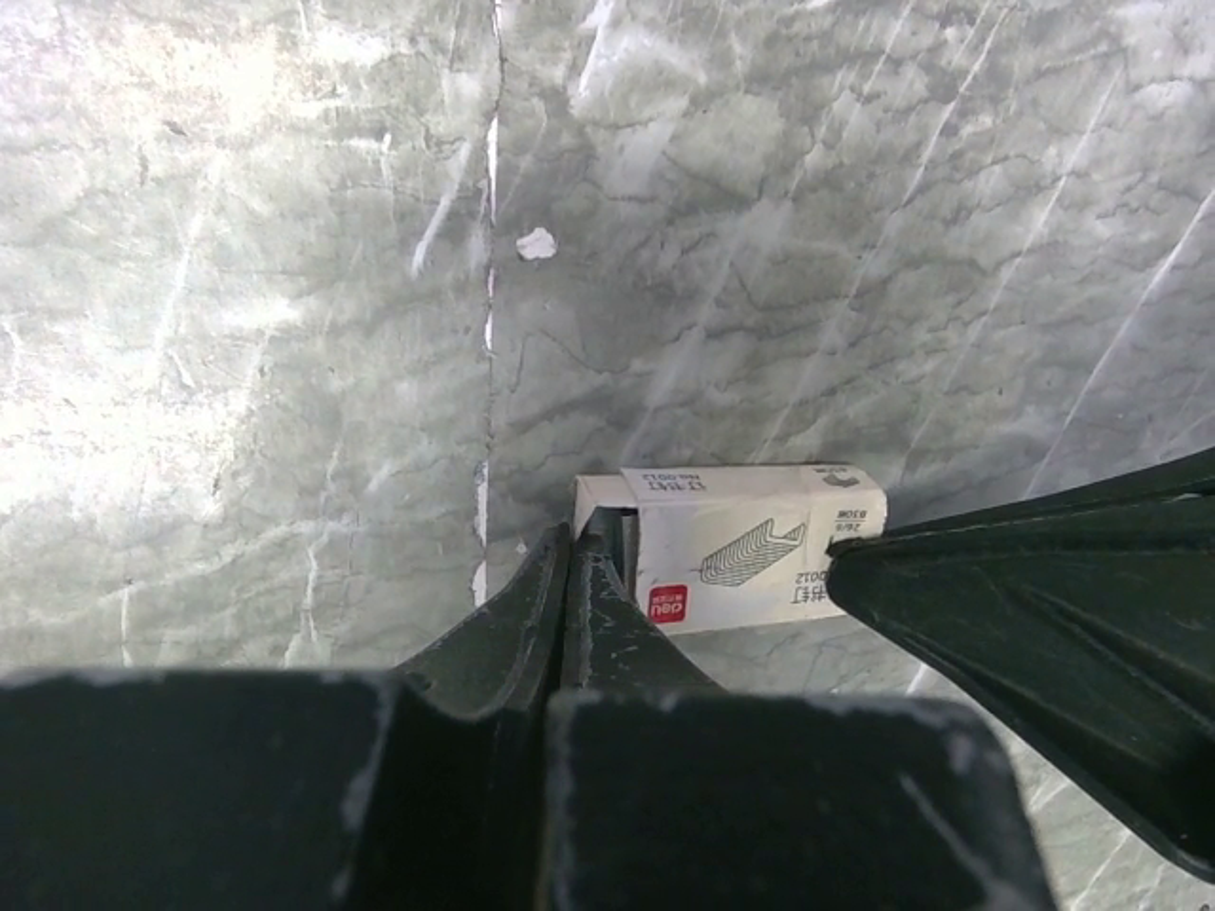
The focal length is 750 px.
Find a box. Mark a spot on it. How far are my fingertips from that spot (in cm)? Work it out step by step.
Where the fingertips would meet: at (575, 548), depth ≈ 14.9 cm
Box: at (731, 539), depth ≈ 15.1 cm
Ahead = object depth - fingertip depth = 15.1 - 14.9 = 0.2 cm
Right of the fingertips ≈ 3.2 cm
Down from the fingertips ≈ -0.2 cm
Distance = √(ahead² + right² + down²) = √(0.2² + 3.2² + (-0.2)²) = 3.2 cm
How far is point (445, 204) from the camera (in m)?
0.13
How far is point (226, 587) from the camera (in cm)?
14.2
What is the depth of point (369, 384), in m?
0.14
